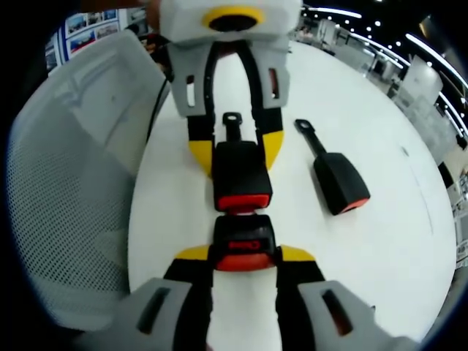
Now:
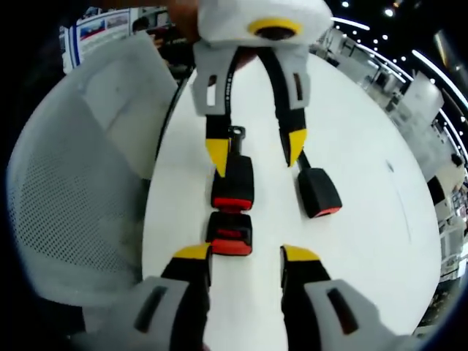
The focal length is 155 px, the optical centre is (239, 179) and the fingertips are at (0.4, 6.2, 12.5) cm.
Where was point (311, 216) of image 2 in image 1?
[335, 212]
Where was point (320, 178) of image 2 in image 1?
[340, 164]
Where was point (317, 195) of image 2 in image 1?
[341, 185]
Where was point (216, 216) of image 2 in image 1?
[222, 222]
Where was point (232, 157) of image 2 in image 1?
[230, 147]
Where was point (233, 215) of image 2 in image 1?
[245, 217]
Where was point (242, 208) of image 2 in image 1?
[256, 206]
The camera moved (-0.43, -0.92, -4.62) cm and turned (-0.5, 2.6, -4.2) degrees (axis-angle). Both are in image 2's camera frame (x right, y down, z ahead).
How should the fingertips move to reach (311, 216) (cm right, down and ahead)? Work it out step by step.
In image 1: (335, 212)
Lens distortion: too large to triangulate
Estimated depth ≈ 19.0 cm
Right of the camera ≈ 9.7 cm
Down from the camera ≈ 5.0 cm
Offset = (right, down, depth) − fingertips = (9.7, 5.0, 19.0) − (0.4, 6.2, 12.5) = (9.3, -1.2, 6.5) cm
Is that point where the fingertips would close? no
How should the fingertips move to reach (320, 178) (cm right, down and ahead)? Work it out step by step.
In image 1: (340, 164)
Lens distortion: too large to triangulate
Estimated depth ≈ 20.3 cm
Right of the camera ≈ 11.7 cm
Down from the camera ≈ -0.1 cm
Offset = (right, down, depth) − fingertips = (11.7, -0.1, 20.3) − (0.4, 6.2, 12.5) = (11.3, -6.3, 7.8) cm
Is that point where the fingertips would close? no
